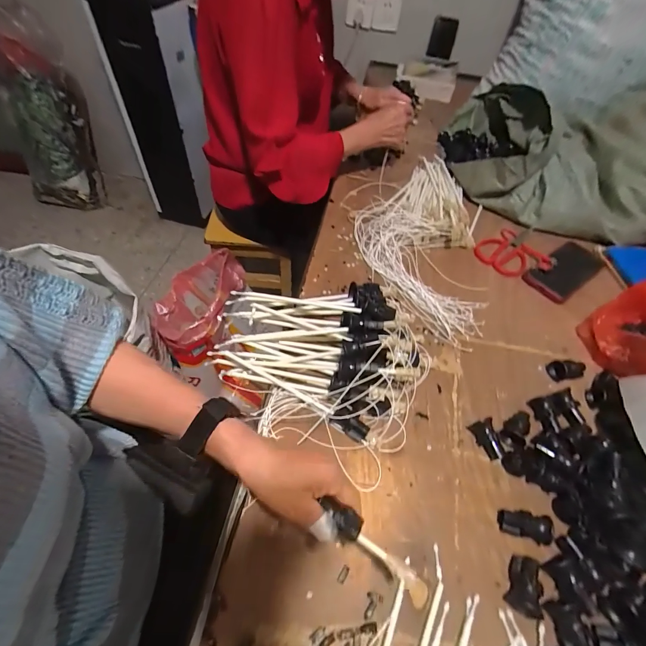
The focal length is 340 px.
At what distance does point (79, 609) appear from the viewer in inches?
10.70

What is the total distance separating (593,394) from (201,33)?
81.5 cm

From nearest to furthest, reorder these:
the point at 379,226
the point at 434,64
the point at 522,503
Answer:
the point at 522,503
the point at 379,226
the point at 434,64

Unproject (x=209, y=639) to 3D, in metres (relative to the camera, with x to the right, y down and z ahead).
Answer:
(-0.097, 0.270, 0.290)

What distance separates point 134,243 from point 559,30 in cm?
163.0

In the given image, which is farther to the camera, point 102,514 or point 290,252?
point 290,252

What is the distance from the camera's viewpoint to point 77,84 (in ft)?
4.364

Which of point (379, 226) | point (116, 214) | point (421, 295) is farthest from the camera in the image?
point (116, 214)

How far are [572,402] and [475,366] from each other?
12.2 cm

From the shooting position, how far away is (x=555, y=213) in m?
0.661

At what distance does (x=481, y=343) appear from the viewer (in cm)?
51.4

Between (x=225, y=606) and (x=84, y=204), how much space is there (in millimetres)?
1740

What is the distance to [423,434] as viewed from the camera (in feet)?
1.387

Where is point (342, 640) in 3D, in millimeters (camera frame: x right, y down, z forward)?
(17, 282, 301)

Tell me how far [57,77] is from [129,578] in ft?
5.584

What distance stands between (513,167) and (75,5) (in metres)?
1.435

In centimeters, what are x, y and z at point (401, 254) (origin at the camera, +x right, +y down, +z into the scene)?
(13.7, -11.9, 59.4)

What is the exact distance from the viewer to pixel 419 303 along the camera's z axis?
547mm

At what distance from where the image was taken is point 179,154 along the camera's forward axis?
1.289m

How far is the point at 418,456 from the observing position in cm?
40.5

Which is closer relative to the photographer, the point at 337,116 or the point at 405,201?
the point at 405,201

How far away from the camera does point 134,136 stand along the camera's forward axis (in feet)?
4.113
